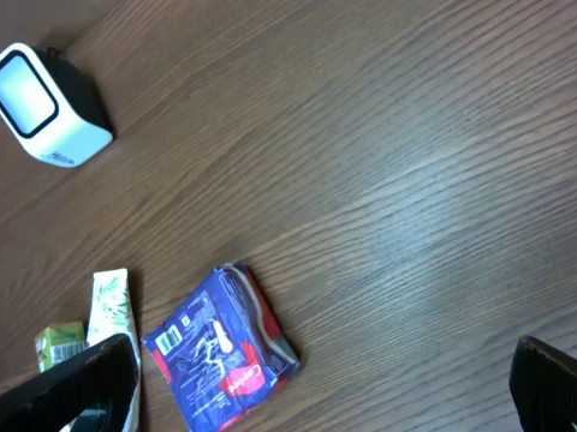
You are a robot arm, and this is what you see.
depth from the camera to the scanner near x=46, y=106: 18.5 inches
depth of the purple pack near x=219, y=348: 14.5 inches
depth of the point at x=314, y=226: 15.7 inches
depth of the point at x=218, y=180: 17.7 inches
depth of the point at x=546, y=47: 12.3 inches
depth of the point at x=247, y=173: 17.1 inches
